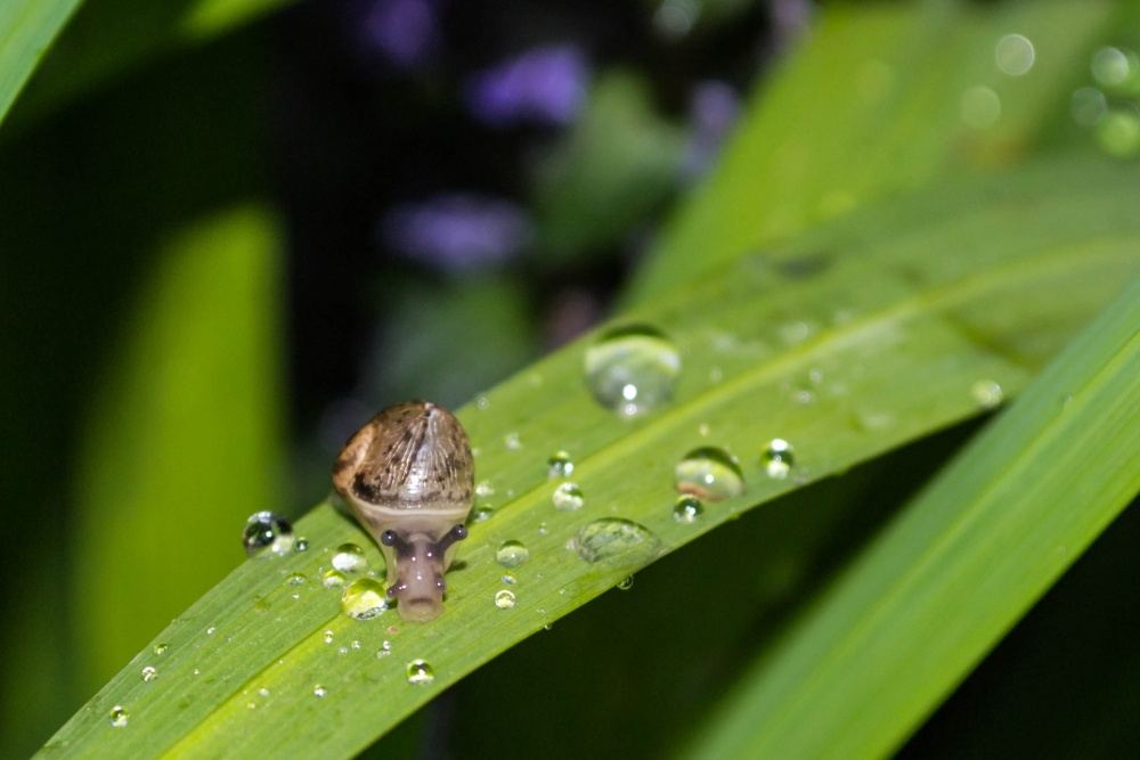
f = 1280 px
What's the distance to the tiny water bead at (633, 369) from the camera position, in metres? around 0.06 metres
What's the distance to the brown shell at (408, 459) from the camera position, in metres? around 0.06 metres
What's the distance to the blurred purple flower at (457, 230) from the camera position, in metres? around 0.12 metres
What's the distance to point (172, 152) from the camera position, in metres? around 0.07 metres
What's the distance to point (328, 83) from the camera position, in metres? around 0.12 metres
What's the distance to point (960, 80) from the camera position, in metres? around 0.10 metres
